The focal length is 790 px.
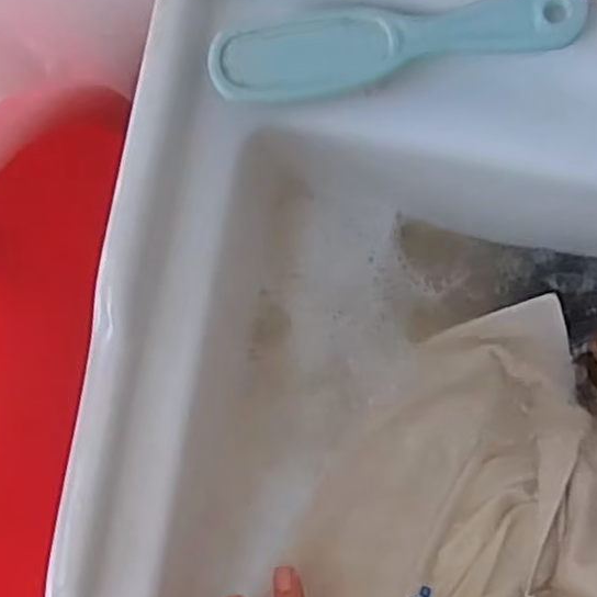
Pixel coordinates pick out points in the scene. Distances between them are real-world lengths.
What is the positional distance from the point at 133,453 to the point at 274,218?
0.545 feet

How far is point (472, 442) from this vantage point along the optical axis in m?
0.461

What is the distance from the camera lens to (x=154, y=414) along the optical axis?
14.49 inches

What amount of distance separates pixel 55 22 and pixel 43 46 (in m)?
0.027

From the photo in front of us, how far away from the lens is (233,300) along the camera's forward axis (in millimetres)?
461

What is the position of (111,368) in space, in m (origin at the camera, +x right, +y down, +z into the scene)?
(-0.086, 0.033, 0.365)

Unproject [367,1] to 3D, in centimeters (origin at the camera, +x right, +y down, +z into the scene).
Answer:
(3.1, -13.4, 36.6)

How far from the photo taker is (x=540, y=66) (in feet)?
1.244

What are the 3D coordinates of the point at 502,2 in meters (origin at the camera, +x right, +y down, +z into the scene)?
(0.090, -0.129, 0.352)

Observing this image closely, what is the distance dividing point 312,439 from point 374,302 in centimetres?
9.0

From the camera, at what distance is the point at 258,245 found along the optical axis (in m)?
0.462

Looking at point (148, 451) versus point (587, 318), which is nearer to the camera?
point (148, 451)

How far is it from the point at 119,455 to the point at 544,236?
0.278 meters

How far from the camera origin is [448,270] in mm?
475

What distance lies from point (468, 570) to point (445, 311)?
15.1 centimetres

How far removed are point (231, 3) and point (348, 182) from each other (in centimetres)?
12.6

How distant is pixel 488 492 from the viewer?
1.489 ft

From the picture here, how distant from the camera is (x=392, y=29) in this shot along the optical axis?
36.0 cm

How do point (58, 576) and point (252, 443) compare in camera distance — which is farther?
point (252, 443)

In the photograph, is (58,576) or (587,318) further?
(587,318)

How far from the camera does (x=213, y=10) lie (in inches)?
14.83
